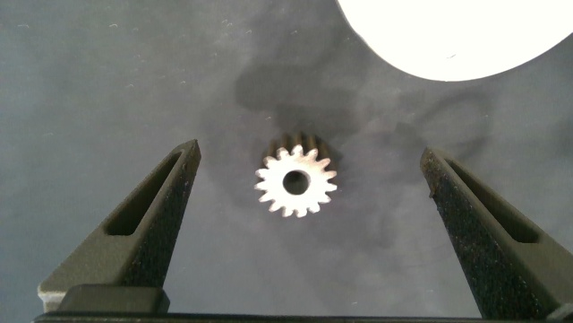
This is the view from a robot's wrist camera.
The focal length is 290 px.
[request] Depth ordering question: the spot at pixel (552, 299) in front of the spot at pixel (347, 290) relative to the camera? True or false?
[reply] True.
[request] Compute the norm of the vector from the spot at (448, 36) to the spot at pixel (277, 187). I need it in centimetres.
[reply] Estimated: 11.4 centimetres.
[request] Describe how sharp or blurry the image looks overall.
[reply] Slightly soft and grainy
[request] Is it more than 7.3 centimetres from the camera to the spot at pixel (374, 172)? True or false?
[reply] True.
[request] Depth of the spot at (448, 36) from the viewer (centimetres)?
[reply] It's 14.2 centimetres away.
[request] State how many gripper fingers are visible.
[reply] Two
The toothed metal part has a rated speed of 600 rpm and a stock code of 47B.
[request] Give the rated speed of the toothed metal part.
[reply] 600 rpm
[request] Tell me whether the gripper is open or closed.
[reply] The gripper is open.
